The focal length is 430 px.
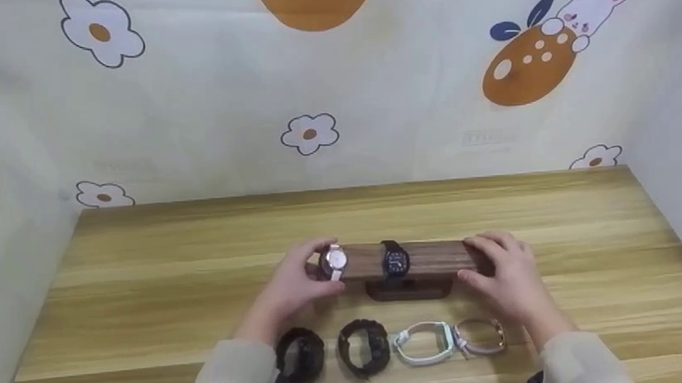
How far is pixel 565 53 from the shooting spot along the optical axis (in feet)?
1.980

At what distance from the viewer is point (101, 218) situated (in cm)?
76.7

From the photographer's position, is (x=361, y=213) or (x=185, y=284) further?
(x=361, y=213)

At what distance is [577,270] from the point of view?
63.8 centimetres

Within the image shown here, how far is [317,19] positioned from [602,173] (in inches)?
23.27

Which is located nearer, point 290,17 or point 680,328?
point 290,17

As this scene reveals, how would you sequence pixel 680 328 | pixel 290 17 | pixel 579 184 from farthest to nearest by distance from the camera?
1. pixel 579 184
2. pixel 680 328
3. pixel 290 17

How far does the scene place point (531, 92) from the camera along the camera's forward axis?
65.3 centimetres

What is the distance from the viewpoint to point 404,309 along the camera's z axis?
0.618m

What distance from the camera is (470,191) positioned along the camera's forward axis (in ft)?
2.459

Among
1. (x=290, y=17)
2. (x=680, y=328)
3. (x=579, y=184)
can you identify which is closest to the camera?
(x=290, y=17)

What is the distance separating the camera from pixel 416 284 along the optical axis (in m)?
0.628

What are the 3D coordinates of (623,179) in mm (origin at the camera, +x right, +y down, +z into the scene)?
(509, -22, 764)

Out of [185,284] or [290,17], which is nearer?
[290,17]

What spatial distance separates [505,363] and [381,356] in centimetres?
17.3

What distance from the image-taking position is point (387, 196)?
2.471 feet

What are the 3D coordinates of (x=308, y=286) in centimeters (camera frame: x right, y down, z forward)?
(-4.1, 12.0, 53.5)

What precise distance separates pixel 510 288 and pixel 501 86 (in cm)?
30.1

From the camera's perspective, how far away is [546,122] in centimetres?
71.3

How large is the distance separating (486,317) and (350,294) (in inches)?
7.85

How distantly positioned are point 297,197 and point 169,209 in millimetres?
226

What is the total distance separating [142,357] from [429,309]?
0.403m

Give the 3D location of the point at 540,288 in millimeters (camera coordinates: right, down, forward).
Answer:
(237, 115, 497)
